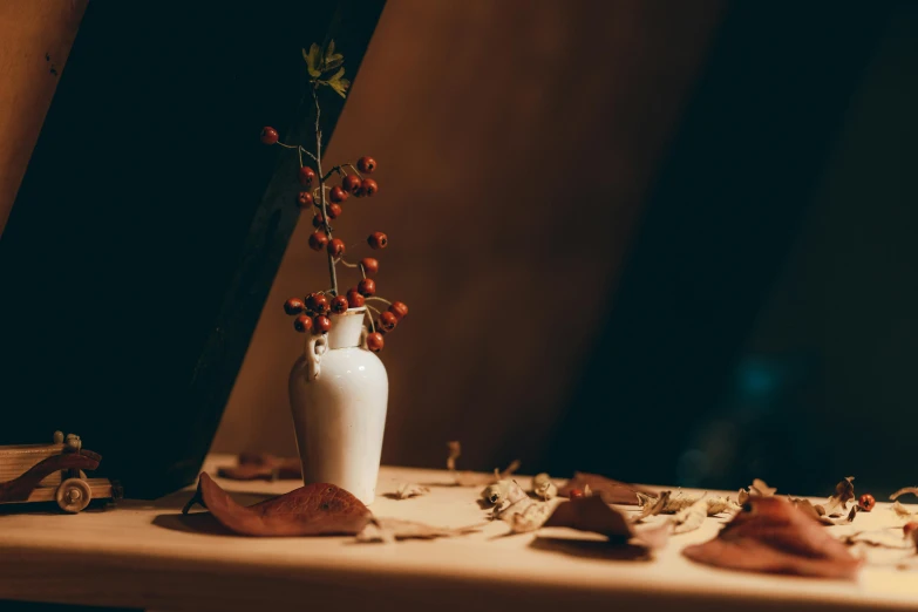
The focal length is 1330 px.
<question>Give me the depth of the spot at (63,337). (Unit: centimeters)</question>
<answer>77.0 centimeters or so.</answer>
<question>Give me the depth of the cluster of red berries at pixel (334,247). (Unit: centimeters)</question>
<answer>73.7 centimeters or so.</answer>
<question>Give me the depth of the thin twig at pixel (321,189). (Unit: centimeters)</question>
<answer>74.6 centimeters or so.</answer>
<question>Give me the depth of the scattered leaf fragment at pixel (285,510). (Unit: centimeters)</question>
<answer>69.4 centimeters or so.</answer>
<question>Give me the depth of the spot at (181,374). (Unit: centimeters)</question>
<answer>76.5 centimeters or so.</answer>
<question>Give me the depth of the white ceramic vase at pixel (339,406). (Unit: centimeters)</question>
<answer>72.5 centimeters or so.</answer>
